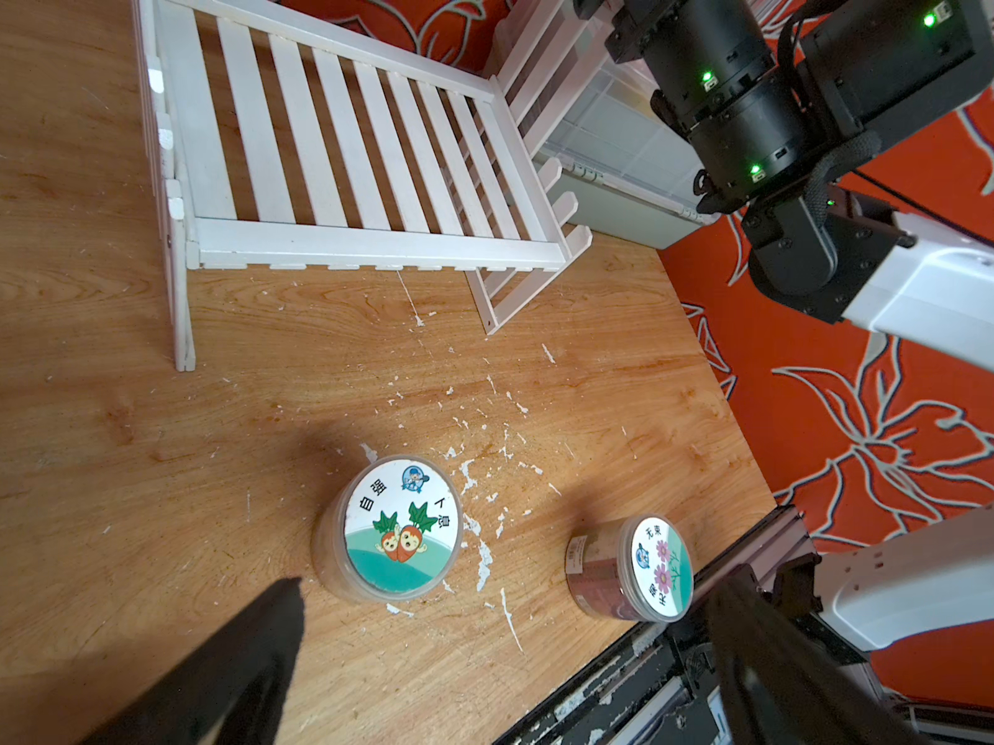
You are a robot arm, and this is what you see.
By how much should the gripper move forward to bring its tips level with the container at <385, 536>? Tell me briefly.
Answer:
12.1 centimetres.
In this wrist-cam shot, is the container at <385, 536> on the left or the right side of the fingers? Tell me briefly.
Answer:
Left, no doubt.
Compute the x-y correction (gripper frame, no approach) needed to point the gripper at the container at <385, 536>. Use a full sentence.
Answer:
Move the gripper 7.1 centimetres to the left and 11.8 centimetres down.
